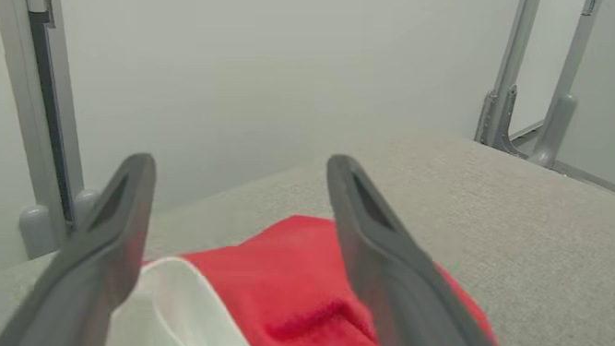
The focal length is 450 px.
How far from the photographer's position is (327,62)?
756mm

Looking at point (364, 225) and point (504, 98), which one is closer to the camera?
point (364, 225)

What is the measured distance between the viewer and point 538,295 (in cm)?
33.8

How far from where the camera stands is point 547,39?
1038mm

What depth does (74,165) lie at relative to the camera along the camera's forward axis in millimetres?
555

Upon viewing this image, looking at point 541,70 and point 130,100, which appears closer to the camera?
point 130,100

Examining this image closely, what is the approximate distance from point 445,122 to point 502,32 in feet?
0.784

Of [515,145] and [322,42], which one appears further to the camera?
[515,145]

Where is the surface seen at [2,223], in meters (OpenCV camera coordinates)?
(-0.377, 0.065, 0.523)

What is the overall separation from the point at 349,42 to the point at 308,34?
0.094 metres

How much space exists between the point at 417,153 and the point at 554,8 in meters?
0.682

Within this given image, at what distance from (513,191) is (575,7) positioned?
666 mm

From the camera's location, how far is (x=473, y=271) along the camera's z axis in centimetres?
35.3

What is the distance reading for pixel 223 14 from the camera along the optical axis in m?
0.593

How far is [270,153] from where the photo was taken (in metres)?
0.769

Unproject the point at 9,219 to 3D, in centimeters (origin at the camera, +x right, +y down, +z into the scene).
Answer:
(-37.0, 5.9, 52.7)

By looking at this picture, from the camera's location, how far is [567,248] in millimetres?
397

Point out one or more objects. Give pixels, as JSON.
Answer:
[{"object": "garment", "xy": [301, 298]}]
